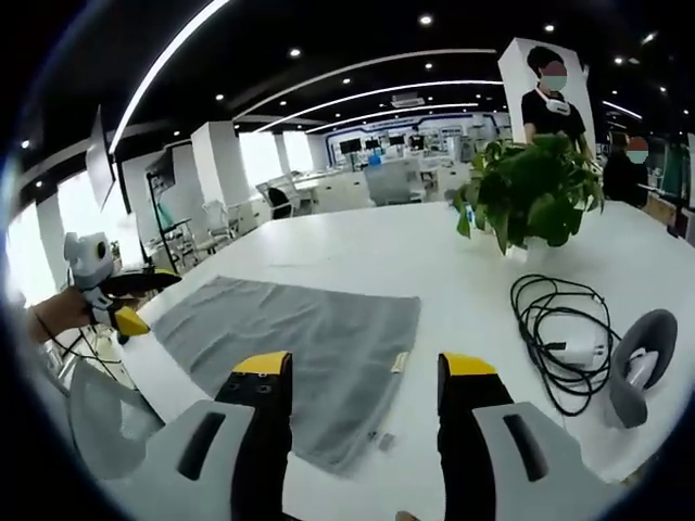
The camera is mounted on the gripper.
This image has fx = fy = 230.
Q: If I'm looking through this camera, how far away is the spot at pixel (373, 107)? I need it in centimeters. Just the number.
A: 567
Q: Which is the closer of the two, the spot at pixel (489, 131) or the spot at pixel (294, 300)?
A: spot at pixel (294, 300)
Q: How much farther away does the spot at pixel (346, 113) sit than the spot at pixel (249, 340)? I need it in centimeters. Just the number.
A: 539
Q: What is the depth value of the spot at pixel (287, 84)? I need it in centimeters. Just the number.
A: 335
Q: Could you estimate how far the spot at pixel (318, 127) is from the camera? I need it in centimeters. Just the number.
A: 598
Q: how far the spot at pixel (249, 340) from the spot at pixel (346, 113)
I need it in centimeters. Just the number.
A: 688
